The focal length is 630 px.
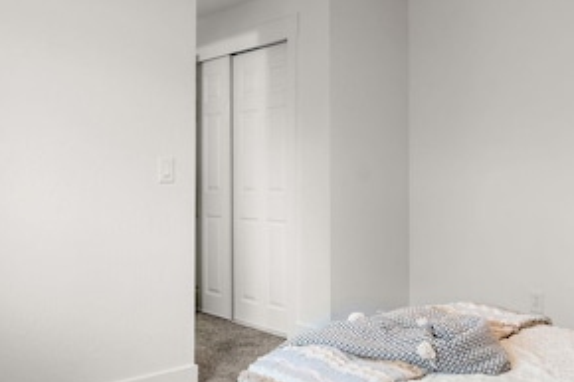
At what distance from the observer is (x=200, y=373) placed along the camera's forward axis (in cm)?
353

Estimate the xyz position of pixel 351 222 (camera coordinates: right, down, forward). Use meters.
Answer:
(0.42, 0.20, 4.03)

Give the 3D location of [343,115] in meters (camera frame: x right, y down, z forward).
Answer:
(0.37, -0.48, 4.00)

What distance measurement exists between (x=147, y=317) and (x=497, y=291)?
210 cm

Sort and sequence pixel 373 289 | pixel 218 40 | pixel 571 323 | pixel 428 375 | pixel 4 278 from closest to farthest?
pixel 428 375 < pixel 4 278 < pixel 571 323 < pixel 373 289 < pixel 218 40

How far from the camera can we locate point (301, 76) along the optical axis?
4.13 meters

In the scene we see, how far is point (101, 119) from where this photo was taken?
2975 mm

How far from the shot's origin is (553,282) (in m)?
3.56

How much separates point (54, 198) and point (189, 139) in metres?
0.73

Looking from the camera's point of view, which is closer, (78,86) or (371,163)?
(78,86)

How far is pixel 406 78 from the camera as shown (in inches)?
171

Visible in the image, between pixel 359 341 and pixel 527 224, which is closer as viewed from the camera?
pixel 359 341

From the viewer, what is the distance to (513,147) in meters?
3.76

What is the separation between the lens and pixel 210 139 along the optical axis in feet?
16.6

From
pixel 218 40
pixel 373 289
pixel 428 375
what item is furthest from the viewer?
pixel 218 40

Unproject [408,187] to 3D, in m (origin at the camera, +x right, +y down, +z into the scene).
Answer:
(0.85, -0.03, 4.34)

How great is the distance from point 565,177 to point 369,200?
1.22m

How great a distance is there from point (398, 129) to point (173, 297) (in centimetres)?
197

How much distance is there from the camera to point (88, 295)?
116 inches

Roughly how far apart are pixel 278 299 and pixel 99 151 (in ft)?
6.18

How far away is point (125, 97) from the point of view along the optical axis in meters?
3.05

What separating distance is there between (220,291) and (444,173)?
77.8 inches

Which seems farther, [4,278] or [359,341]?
[4,278]
